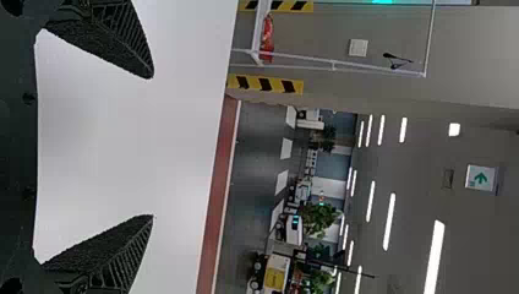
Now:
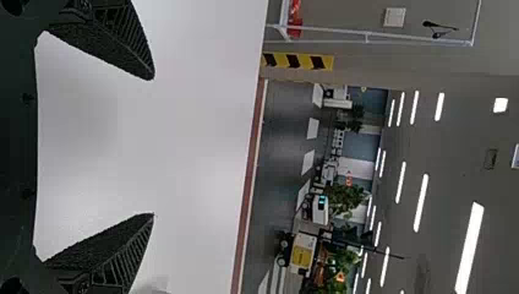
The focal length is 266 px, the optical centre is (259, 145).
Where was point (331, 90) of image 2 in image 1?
[304, 111]
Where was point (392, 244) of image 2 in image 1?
[364, 263]
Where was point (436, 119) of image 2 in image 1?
[400, 141]
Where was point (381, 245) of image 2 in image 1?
[353, 265]
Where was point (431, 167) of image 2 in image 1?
[397, 186]
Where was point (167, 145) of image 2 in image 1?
[124, 172]
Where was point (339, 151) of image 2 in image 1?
[313, 170]
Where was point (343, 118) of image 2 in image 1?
[316, 138]
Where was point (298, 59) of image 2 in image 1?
[269, 82]
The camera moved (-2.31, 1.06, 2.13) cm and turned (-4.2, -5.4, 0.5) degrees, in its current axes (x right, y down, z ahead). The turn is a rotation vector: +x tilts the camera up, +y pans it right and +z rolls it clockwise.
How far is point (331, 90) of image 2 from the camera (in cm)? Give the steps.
Match in image 1: (304, 111)
Lens distortion: small
Without the rotation = (304, 111) rotated by (4.2, 5.4, -0.5) degrees = (331, 89)
Parallax in y = 89 - 90 = -1 px, too small to triangulate
Depth by eye ~ 890.8 cm
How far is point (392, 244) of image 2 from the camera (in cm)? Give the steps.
Match in image 1: (364, 263)
Lens distortion: small
Without the rotation = (364, 263) rotated by (4.2, 5.4, -0.5) degrees = (391, 244)
Parallax in x = 391 - 392 = -1 px, too small to triangulate
Depth by eye ~ 760.9 cm
